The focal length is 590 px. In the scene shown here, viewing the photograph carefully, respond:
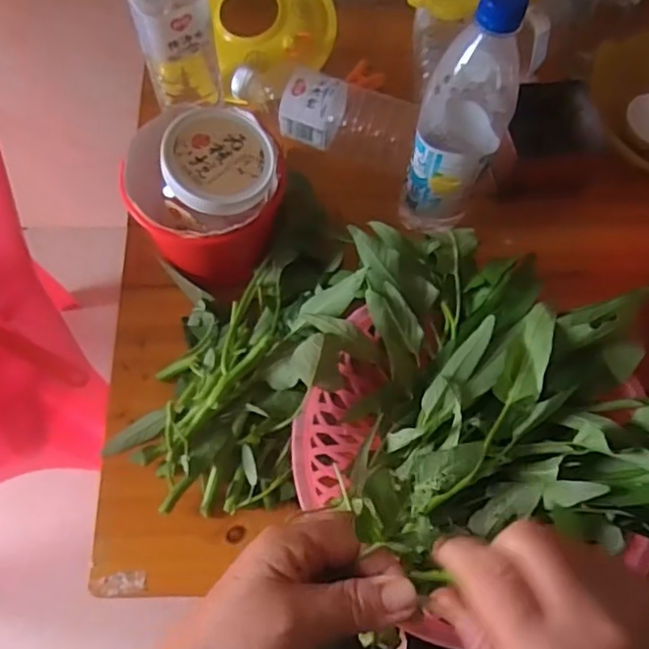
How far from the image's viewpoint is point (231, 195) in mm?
448

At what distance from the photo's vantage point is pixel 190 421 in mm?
458

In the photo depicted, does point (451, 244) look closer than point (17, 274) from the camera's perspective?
Yes

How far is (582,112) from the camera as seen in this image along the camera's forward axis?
1.919ft

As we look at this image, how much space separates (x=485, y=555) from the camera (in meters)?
0.249

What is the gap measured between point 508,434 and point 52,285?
86.5cm

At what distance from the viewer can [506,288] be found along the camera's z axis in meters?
0.459

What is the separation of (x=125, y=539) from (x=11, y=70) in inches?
32.37

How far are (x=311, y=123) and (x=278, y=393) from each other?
0.269 metres

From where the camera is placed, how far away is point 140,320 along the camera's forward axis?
53.5 centimetres

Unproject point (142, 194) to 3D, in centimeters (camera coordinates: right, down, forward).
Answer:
(-14.8, -10.6, 48.3)

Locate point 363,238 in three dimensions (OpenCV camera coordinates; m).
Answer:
(0.030, -0.065, 0.454)

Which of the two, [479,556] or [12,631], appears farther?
[12,631]

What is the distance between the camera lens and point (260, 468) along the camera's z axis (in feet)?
1.543

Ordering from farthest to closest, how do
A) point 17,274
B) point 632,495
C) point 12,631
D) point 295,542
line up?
point 12,631 → point 17,274 → point 632,495 → point 295,542

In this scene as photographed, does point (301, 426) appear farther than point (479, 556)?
Yes

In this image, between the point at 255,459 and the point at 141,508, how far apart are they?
0.100m

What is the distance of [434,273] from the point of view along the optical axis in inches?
18.30

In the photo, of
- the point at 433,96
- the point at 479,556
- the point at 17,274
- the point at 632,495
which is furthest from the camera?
the point at 17,274

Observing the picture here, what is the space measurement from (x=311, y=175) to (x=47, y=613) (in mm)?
792

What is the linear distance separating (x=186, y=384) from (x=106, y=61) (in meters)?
0.797

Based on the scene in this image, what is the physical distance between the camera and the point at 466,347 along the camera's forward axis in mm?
443

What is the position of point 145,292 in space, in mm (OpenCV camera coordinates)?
(-165, -29, 548)
